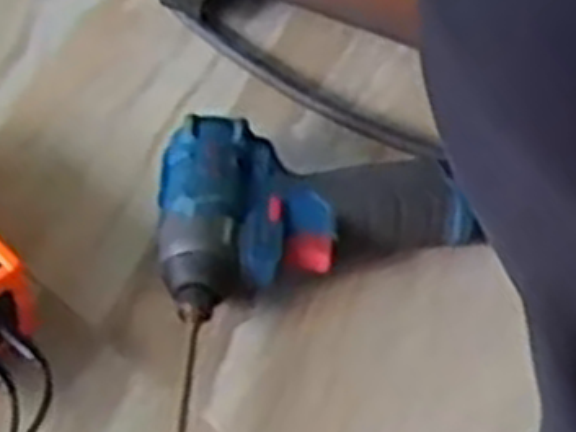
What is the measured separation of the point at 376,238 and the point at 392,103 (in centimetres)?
14.4

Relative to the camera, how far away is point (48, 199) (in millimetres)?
740

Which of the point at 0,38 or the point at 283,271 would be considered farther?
the point at 0,38

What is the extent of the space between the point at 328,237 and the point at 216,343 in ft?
0.273

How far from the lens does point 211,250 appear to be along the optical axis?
66.1 cm

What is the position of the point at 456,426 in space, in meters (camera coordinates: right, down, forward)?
(0.087, 0.109, 0.646)

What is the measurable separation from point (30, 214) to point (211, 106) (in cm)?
14.4

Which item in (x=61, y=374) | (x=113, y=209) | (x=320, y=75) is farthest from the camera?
(x=320, y=75)

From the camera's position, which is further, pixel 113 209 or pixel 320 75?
pixel 320 75

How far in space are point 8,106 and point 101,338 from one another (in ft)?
0.608

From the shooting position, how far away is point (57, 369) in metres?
0.647

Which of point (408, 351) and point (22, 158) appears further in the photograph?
point (22, 158)

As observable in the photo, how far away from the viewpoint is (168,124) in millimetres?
790

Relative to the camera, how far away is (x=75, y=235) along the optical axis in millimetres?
728

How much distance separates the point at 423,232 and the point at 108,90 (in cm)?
23.1

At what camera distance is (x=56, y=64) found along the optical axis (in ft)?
2.666

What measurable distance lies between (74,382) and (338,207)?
17.1 centimetres

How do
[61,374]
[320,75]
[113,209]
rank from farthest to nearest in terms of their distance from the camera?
[320,75] → [113,209] → [61,374]

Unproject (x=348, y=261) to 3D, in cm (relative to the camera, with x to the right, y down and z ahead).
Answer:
(3.3, 2.5, 69.4)

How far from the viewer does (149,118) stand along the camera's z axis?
792mm

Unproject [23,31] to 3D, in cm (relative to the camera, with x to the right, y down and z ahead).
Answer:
(-17.7, -12.4, 83.7)

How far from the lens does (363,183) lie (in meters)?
0.700

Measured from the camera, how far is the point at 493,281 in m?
0.707
